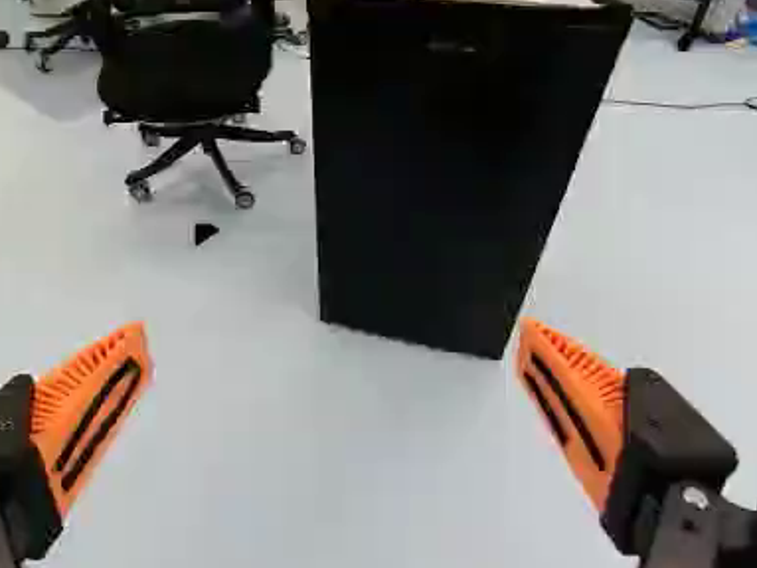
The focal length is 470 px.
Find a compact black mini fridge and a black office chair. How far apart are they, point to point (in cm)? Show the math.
Compact black mini fridge: at (445, 183), depth ≈ 84.8 cm
Black office chair: at (174, 62), depth ≈ 132.4 cm
Offset across the image ≈ 75.7 cm
Depth offset = 132.4 - 84.8 = 47.6 cm
Total distance = √(offset across the image² + depth offset²) = √(75.7² + 47.6²) = 89.4 cm
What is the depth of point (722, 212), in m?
1.523
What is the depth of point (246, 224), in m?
1.505
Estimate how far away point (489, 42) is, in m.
0.682
